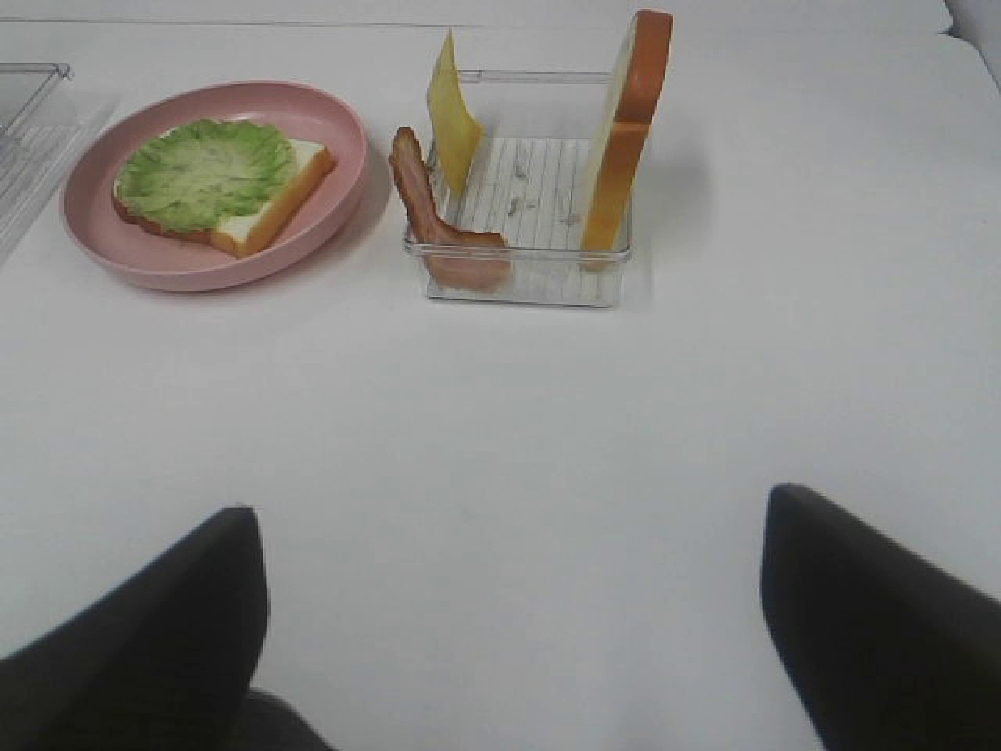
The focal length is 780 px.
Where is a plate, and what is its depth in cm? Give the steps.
Pixel: (144, 258)
Edge pixels: (66, 224), (366, 149)
Size in pixels = √((366 - 66)² + (224 - 149)²) = 309 px
Physical size ≈ 20.0 cm
Depth = focal length · physical size / size in pixels = 780 · 20.0 / 309 = 50.5 cm
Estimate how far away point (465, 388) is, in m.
0.443
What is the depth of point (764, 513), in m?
0.384
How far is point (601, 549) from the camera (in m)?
0.376
